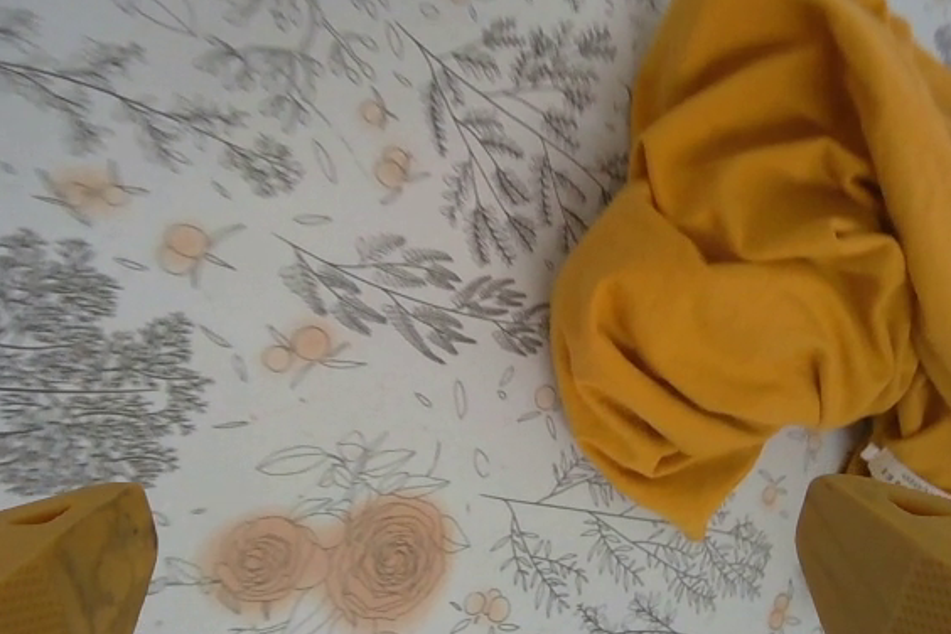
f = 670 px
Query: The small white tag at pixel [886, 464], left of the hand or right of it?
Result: Right.
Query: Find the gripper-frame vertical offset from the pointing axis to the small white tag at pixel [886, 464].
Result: 0.140 m down.
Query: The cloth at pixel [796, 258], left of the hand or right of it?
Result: Right.
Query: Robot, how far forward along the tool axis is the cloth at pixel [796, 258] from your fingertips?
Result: Roughly 0.132 m.
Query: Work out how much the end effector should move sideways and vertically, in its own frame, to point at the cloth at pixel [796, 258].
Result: 0.108 m right / 0.020 m down.
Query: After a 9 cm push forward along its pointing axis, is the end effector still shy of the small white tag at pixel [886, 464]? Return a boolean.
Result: True
